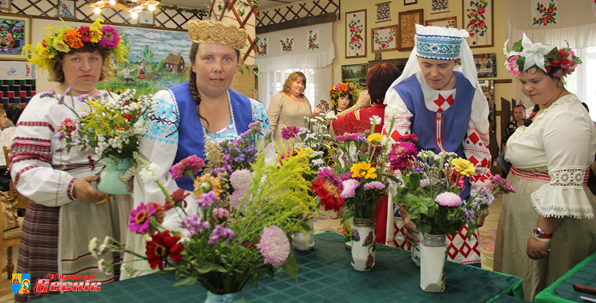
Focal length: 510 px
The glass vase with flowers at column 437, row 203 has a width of 0.3 m.
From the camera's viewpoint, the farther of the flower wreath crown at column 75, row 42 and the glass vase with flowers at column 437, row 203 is the flower wreath crown.
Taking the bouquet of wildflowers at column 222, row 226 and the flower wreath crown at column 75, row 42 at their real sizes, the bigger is the bouquet of wildflowers.
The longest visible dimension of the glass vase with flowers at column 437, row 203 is 0.4 m.
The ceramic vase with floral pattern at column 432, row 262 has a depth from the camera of 1.3 m.
